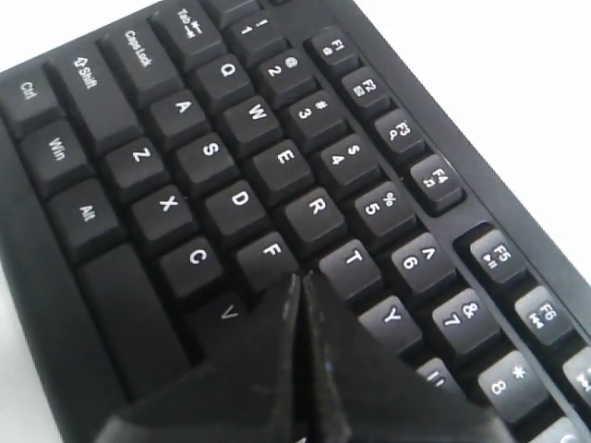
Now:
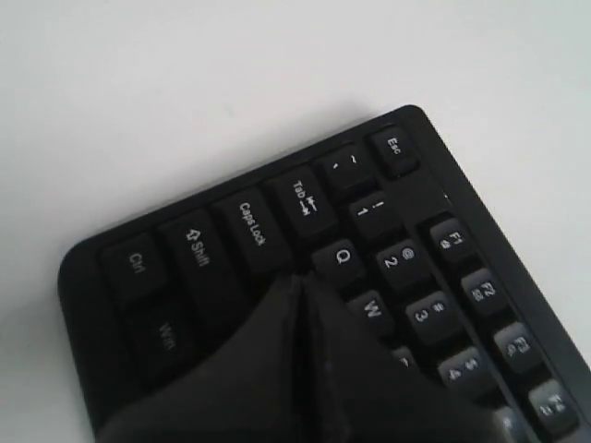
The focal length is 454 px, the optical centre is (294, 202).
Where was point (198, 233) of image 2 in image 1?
[85, 60]
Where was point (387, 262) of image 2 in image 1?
[271, 71]
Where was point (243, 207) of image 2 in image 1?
[128, 34]
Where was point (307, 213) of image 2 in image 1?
[191, 36]
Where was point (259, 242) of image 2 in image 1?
[144, 63]
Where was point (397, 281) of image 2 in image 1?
[280, 86]
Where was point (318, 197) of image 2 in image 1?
[202, 22]
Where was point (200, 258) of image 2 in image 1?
[88, 81]
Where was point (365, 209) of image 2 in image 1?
[249, 28]
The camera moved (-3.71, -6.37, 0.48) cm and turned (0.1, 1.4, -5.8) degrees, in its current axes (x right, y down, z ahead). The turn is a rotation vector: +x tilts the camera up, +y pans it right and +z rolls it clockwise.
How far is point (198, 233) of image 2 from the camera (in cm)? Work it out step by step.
In image 1: (85, 60)
Lens distortion: small
With the camera's turn undone = (85, 60) rotated by (-0.1, -1.4, 5.8) degrees = (87, 38)
Disparity in y = 38 − 233 = -195 px
Pixels from centre = 38 − 202 = -164 px
Depth = (focal length × move down − pixels from centre × move ahead) ÷ disparity = (454 × (-6.37) − (-164) × 0.48) ÷ (-195) = (-2891.98 − (-78.72)) ÷ (-195) = -2813.26 ÷ (-195) = 14.4 cm
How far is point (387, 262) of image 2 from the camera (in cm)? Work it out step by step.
In image 1: (271, 71)
Lens distortion: small
With the camera's turn undone = (271, 71) rotated by (-0.1, -1.4, 5.8) degrees = (273, 69)
Disparity in y = 69 − 262 = -193 px
Pixels from centre = 69 − 202 = -133 px
Depth = (focal length × move down − pixels from centre × move ahead) ÷ disparity = (454 × (-6.37) − (-133) × 0.48) ÷ (-193) = (-2891.98 − (-63.84)) ÷ (-193) = -2828.14 ÷ (-193) = 14.7 cm
